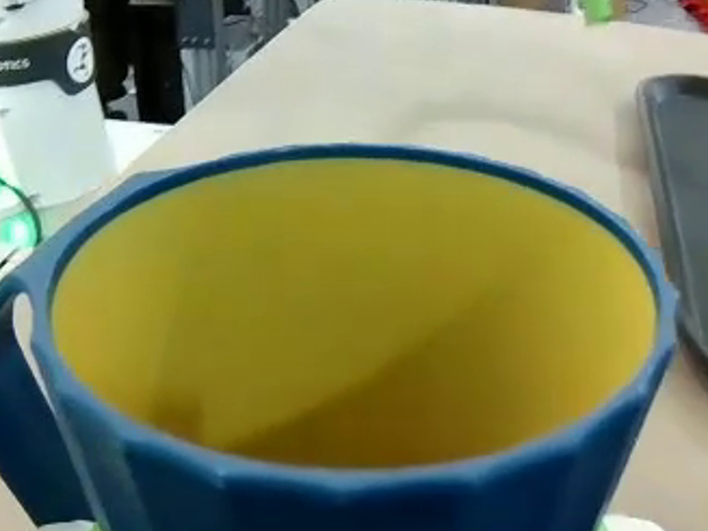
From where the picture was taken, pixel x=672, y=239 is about 13 inches away.
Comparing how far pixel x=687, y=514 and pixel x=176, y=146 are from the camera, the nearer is pixel x=687, y=514.
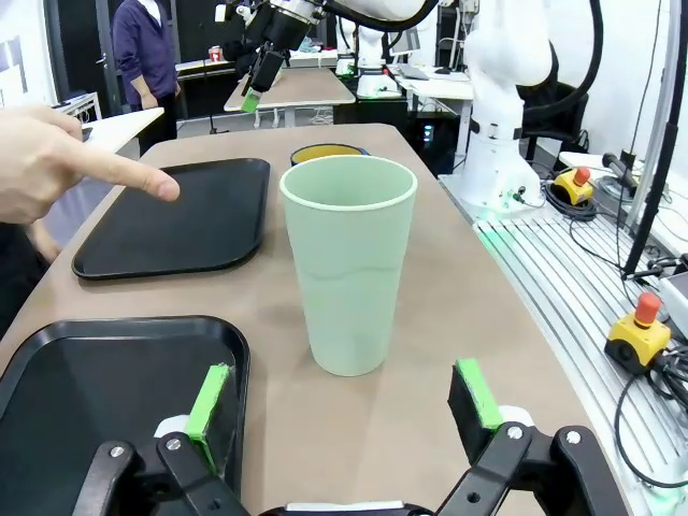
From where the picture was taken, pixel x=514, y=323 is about 14 inches away.
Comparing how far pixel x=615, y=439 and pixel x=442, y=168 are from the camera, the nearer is pixel x=615, y=439.
